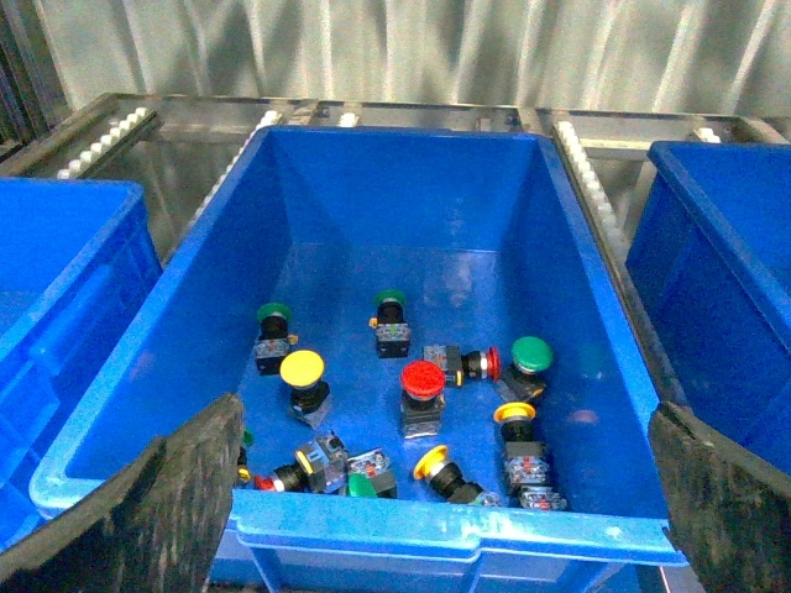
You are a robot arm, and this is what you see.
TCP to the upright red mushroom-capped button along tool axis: 11 in.
